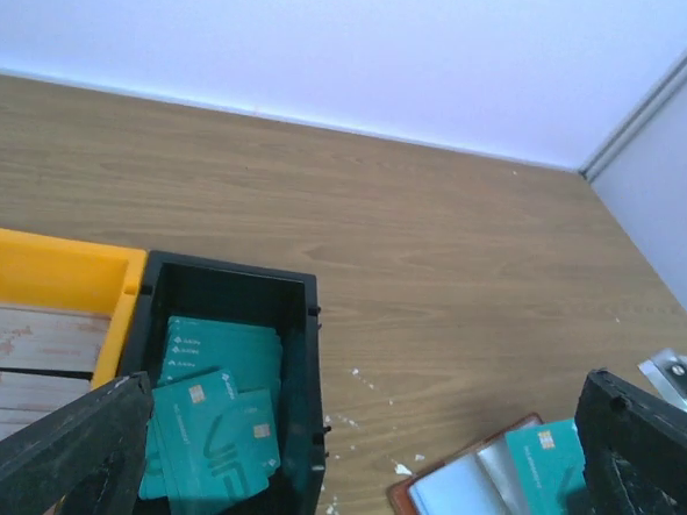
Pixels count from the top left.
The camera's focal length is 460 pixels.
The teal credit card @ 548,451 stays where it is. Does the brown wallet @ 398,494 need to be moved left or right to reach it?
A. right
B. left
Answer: A
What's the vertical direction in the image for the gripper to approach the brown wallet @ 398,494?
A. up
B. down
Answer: B
